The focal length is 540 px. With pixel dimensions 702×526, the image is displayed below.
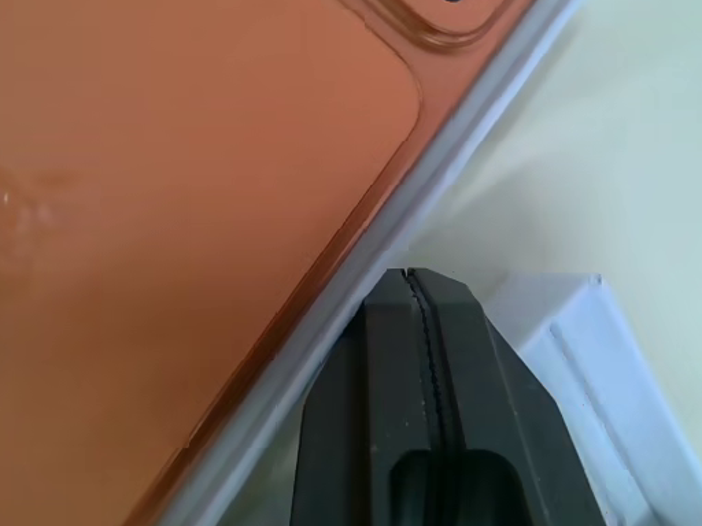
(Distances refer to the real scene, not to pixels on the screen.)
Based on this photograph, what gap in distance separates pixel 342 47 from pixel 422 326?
0.137ft

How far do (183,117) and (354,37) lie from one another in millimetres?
27

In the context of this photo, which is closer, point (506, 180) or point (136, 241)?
point (136, 241)

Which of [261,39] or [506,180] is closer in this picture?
[261,39]

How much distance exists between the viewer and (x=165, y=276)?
0.234ft

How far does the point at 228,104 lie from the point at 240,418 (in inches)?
1.70

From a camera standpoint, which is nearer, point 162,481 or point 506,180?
point 162,481

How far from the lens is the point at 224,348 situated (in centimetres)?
7.3

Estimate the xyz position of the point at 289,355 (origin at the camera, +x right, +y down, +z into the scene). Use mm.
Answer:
(-8, 13, 76)

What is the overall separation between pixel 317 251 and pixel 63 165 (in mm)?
35

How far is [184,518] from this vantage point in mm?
72

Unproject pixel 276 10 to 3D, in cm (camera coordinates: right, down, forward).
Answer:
(-1.1, -3.6, 7.6)

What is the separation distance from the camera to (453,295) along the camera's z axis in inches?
3.04

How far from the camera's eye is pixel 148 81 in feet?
0.236

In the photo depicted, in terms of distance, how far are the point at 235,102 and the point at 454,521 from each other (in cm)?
6.0

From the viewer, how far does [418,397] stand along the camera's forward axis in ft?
0.203

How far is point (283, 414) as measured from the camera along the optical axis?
2.96 inches

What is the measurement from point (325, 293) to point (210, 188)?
0.071ft

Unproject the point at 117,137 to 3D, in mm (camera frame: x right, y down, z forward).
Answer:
(-31, -17, 71)

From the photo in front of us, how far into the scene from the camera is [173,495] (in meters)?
0.073

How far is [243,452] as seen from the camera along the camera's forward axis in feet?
0.243
